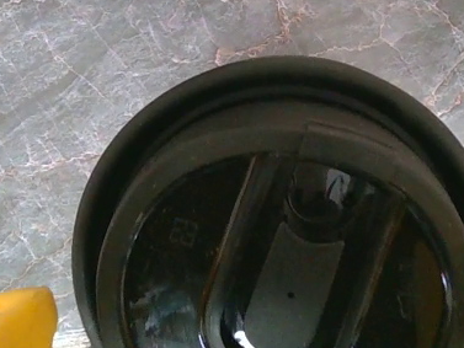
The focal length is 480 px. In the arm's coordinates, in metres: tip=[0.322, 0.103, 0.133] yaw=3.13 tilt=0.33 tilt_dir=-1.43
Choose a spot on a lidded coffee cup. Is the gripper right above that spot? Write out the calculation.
Lidded coffee cup: pixel (283, 257)
Where the gripper would land: (272, 304)
Error right in the image: about 0.003 m
Error up in the image: about 0.010 m
Image right, in the arm's axes = (cos(yaw), sin(yaw)) = (cos(3.13), sin(3.13)) = (-1.000, 0.012)
Image up, in the arm's axes = (-sin(yaw), cos(yaw)) = (-0.012, -1.000)
Move = error right * image right + error up * image up = 0.003 * (-1.000, 0.012) + 0.010 * (-0.012, -1.000) = (-0.003, -0.010) m
New position = tip + move = (0.322, 0.103) + (-0.003, -0.010) = (0.319, 0.093) m
Length of the move = sqrt((-0.003)^2 + (-0.010)^2) = 0.010 m
Lined up (within 0.02 m)? 0.010 < 0.02, so yes
